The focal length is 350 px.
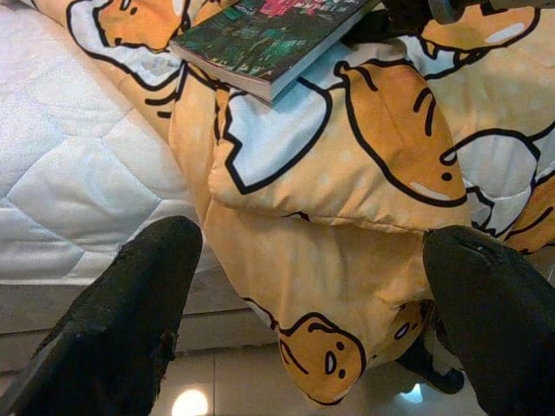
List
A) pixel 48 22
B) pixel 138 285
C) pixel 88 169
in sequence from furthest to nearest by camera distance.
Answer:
pixel 48 22
pixel 88 169
pixel 138 285

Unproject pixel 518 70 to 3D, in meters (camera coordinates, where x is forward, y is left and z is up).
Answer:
(0.330, -0.221, 0.129)

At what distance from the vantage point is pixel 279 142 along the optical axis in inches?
10.74

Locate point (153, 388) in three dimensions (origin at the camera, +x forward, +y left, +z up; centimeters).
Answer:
(7.1, 2.6, -3.7)

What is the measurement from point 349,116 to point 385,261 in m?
0.146

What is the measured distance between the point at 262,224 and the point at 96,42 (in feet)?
0.861

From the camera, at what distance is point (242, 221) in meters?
0.300

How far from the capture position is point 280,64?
28.3 centimetres

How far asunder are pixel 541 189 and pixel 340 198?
22.4cm

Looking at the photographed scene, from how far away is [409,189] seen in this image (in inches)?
11.42

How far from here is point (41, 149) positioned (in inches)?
13.39

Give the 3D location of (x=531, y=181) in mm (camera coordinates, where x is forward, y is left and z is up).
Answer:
(340, -241, 25)

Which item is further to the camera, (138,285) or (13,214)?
(13,214)

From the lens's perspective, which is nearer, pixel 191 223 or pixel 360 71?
pixel 191 223

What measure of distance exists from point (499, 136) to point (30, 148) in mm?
445

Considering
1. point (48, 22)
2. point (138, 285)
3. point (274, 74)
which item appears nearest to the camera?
point (138, 285)

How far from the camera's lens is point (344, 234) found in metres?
0.316

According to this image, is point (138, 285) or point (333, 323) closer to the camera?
point (138, 285)

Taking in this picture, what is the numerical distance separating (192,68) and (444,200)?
250 mm

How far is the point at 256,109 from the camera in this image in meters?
0.283

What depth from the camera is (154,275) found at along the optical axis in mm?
72

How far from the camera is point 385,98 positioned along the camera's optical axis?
0.973 feet

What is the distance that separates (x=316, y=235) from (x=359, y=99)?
0.120 m
